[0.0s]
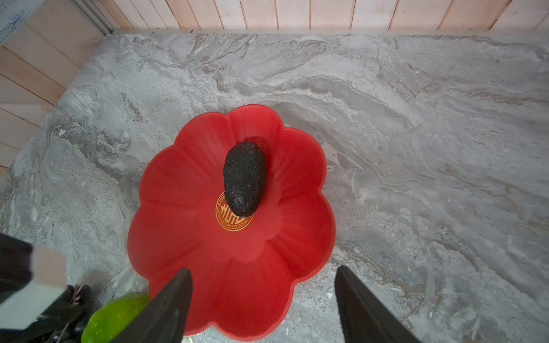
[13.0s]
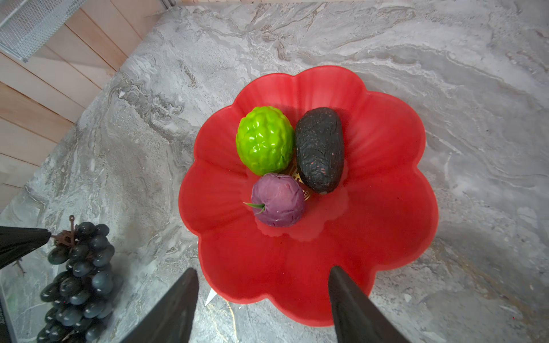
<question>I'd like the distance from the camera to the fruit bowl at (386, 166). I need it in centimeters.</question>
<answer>Roughly 18.7 cm</answer>
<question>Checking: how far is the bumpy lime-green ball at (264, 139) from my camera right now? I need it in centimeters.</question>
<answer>Roughly 20.1 cm</answer>
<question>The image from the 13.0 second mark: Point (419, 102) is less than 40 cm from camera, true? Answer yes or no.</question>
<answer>Yes</answer>
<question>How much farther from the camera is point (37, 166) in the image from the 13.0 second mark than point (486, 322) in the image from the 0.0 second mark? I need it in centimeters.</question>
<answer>34.2 cm</answer>
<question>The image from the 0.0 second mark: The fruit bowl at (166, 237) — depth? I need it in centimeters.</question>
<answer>Roughly 25.6 cm</answer>
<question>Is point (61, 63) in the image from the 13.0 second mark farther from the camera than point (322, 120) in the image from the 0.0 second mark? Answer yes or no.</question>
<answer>Yes</answer>
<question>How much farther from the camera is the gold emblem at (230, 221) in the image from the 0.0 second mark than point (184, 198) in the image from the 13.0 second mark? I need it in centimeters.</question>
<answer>3.9 cm</answer>
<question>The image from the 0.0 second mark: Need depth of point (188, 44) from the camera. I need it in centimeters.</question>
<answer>Roughly 44.2 cm</answer>
